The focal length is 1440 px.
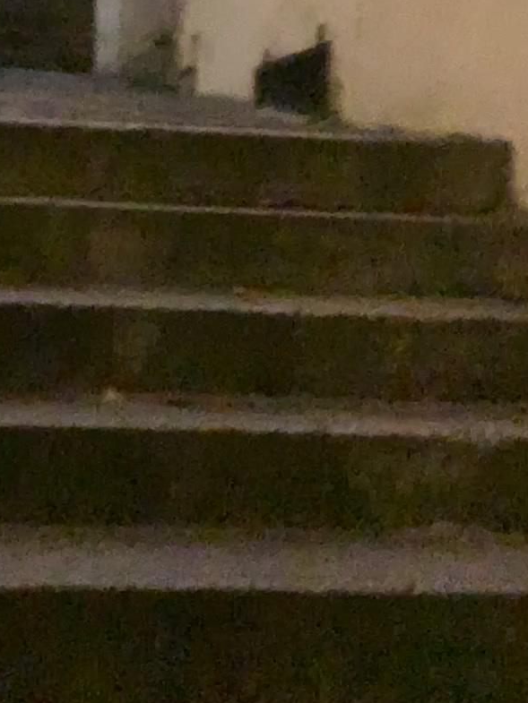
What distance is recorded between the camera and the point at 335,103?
4255 millimetres

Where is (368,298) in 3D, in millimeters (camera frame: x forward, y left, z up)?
(2700, -194, 100)

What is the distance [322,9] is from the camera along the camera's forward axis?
4.47 metres

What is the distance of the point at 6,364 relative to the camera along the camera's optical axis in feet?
7.97

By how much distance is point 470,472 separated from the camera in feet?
7.84

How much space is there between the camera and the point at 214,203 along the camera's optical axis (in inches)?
118

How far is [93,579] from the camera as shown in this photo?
1962mm

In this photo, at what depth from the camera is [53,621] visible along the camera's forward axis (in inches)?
77.6

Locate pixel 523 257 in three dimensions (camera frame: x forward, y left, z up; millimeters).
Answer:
(2956, -521, 191)

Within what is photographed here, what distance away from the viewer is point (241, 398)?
2432 mm

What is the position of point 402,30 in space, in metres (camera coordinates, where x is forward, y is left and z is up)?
(3.78, -0.37, 0.85)

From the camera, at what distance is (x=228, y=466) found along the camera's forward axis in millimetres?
2314
